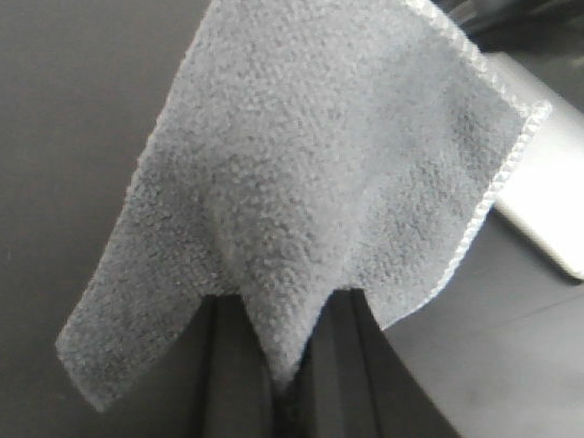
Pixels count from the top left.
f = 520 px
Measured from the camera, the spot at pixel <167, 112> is twelve centimetres away.
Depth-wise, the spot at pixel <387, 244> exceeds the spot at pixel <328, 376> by six centimetres.
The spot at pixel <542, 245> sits forty-one centimetres from the camera.
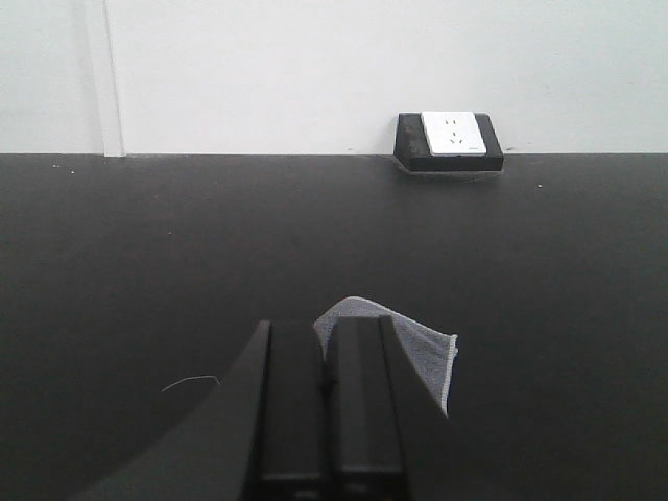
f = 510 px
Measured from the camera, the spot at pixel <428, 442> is eight centimetres away.
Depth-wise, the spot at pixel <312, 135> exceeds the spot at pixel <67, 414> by forty-nine centimetres.
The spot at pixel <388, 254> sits fifty-three centimetres from the camera.
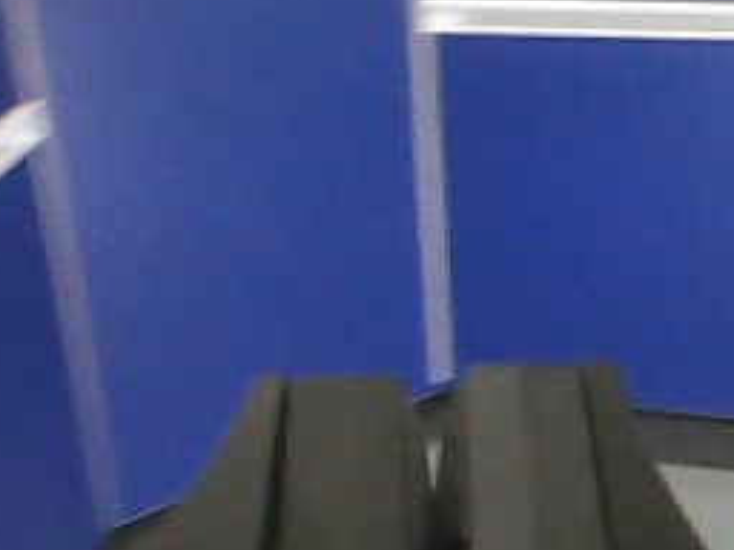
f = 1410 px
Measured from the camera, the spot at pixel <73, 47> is one hundred nineteen centimetres away.
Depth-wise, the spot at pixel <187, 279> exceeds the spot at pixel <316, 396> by one hundred twenty-four centimetres.
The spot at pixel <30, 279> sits one hundred twenty-one centimetres from the camera.
